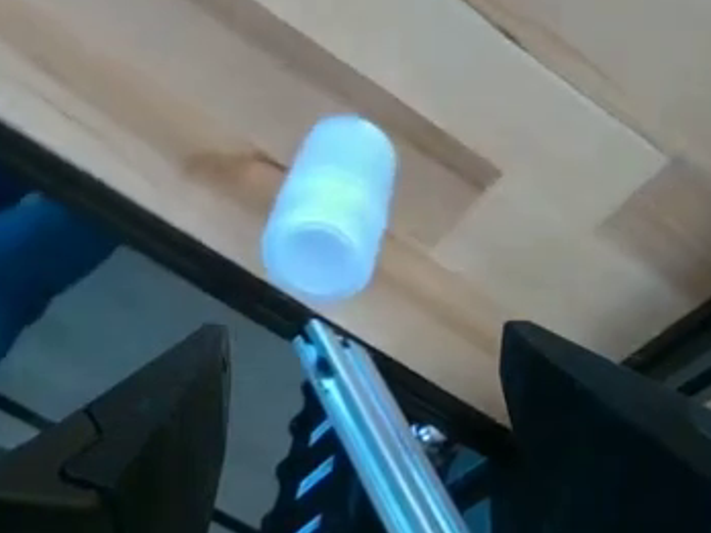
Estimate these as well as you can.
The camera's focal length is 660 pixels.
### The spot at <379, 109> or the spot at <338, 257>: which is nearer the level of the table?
the spot at <379, 109>

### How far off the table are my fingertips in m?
0.124 m

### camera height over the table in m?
0.204 m

